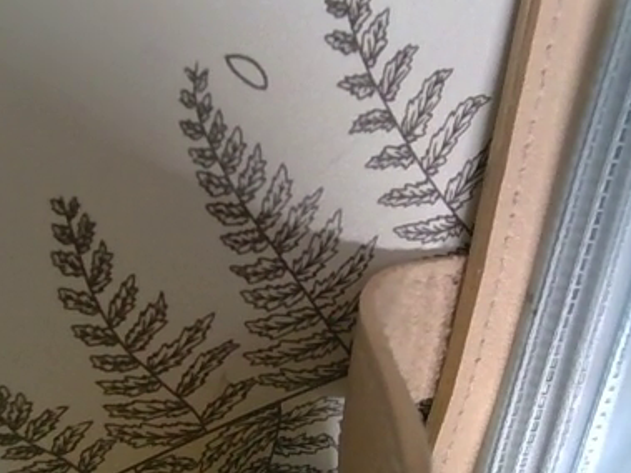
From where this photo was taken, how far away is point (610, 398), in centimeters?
approximately 10.0cm

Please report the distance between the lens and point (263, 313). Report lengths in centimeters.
approximately 7.8cm

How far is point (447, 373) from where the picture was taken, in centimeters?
approximately 9.3cm

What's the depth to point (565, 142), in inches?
approximately 3.4in

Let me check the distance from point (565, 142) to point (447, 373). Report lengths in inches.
approximately 1.4in

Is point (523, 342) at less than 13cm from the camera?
yes

